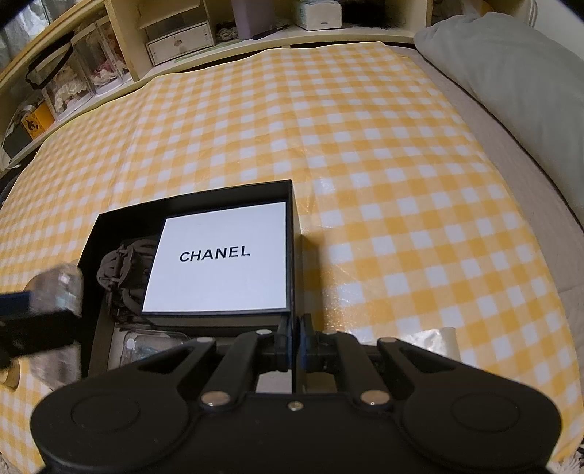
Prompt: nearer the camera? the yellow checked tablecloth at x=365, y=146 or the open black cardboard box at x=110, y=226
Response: open black cardboard box

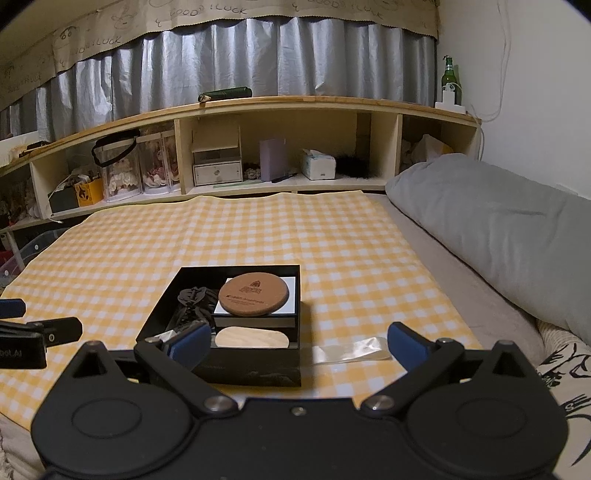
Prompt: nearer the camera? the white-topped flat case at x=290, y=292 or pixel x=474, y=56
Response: white-topped flat case at x=290, y=292

